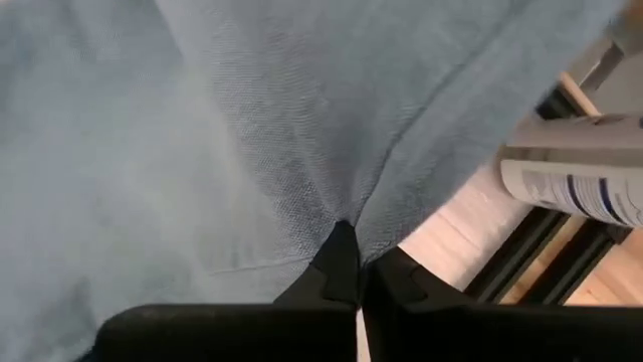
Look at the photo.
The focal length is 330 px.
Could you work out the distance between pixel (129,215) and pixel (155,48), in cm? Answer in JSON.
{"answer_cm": 12.4}
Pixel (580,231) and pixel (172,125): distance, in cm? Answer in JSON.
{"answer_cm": 36.0}
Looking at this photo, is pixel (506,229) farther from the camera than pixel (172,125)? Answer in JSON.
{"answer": true}
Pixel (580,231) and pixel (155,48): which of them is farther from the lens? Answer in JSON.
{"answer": "pixel (580,231)"}
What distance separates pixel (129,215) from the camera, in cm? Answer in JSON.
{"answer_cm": 24.0}
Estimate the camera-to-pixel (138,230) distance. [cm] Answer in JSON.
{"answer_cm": 24.2}
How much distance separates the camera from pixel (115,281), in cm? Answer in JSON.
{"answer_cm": 24.0}
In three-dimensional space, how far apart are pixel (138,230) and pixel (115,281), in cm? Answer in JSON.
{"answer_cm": 4.1}
